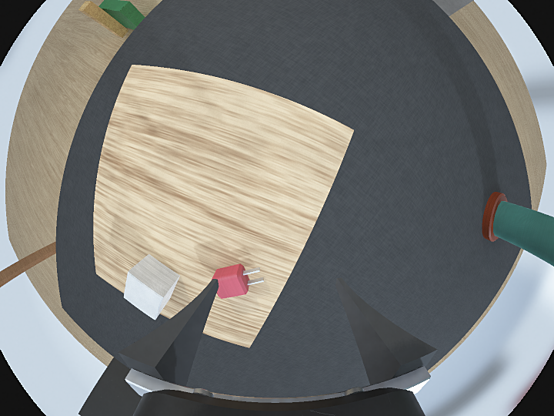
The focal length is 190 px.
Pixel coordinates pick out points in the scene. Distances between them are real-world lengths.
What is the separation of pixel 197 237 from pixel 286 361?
0.791 feet

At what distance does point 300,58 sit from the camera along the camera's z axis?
0.498 ft

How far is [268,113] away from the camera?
0.540 ft

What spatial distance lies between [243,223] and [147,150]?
13.2 cm

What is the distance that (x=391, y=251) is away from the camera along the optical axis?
0.654 ft

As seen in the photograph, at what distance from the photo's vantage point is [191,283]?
0.665 ft

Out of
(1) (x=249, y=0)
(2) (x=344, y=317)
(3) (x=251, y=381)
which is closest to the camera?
(1) (x=249, y=0)

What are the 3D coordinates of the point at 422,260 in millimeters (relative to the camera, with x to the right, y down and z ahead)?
(198, 72, 205)

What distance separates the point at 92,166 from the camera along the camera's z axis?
6.60 inches

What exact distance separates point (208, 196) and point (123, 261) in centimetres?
16.4

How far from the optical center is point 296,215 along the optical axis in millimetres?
187

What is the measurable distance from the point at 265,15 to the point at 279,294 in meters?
0.318

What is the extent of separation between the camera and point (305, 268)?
20.0cm

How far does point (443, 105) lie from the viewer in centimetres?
15.9

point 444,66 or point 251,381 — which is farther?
point 251,381

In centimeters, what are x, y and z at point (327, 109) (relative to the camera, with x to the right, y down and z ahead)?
(4.8, -9.4, 16.5)

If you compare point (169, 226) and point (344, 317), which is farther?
point (344, 317)
